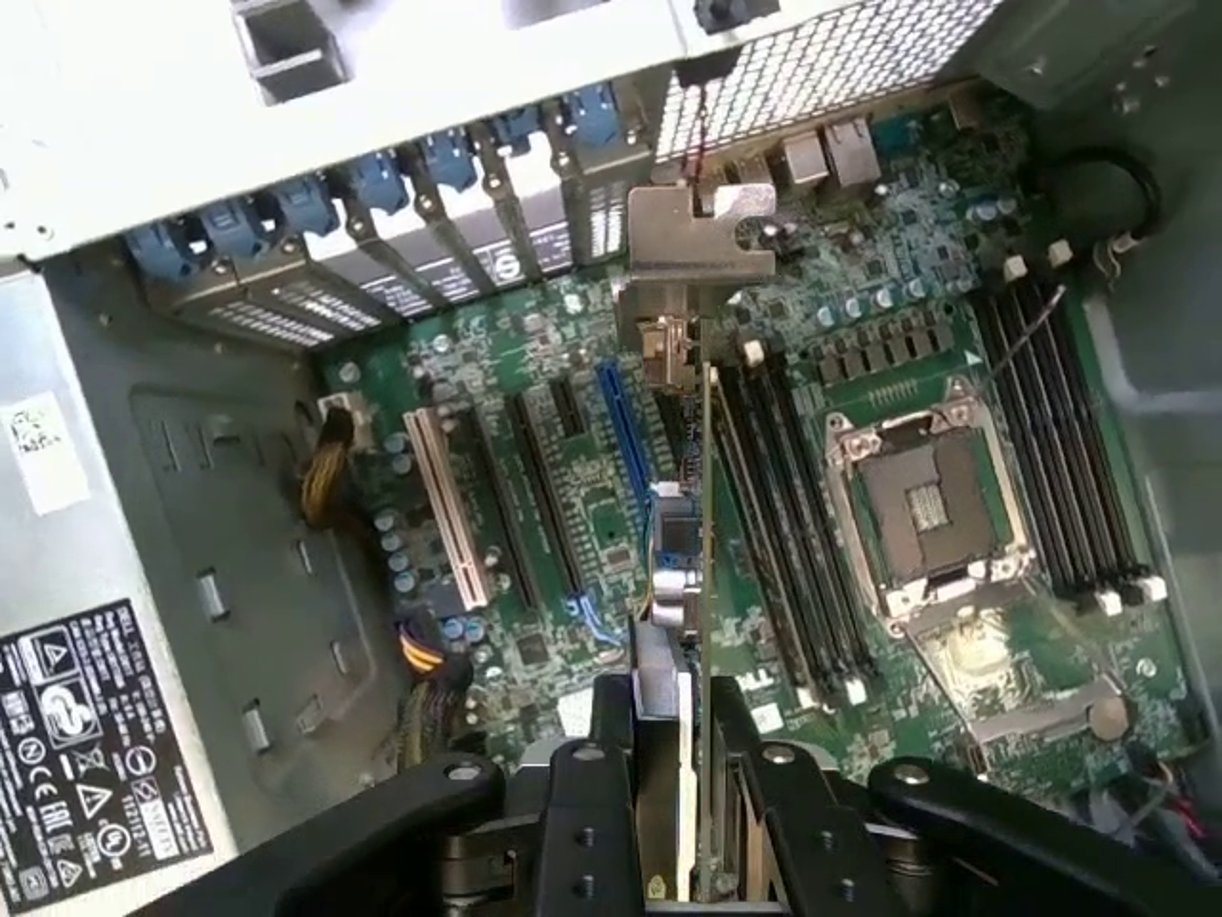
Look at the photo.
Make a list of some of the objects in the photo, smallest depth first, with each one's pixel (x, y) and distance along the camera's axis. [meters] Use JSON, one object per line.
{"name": "black cable bundle", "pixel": [428, 717], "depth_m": 0.247}
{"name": "black cable bundle", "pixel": [321, 484], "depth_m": 0.255}
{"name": "black cable bundle", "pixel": [1119, 159], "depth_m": 0.275}
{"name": "white PCI slot", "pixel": [422, 426], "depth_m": 0.309}
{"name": "black memory slot", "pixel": [516, 405], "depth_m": 0.313}
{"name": "black memory slot", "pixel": [524, 579], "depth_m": 0.314}
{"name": "black memory slot", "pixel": [573, 423], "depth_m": 0.314}
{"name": "blue PCIe slot", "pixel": [634, 457], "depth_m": 0.315}
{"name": "black memory slot", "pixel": [1085, 407], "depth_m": 0.321}
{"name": "black memory slot", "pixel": [1047, 428], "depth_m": 0.321}
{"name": "green computer motherboard", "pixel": [873, 304], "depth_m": 0.321}
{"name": "black memory slot", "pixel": [1054, 551], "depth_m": 0.323}
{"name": "black memory slot", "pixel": [842, 606], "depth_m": 0.323}
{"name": "black memory slot", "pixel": [1087, 486], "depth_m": 0.323}
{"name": "CPU socket", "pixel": [927, 503], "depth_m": 0.324}

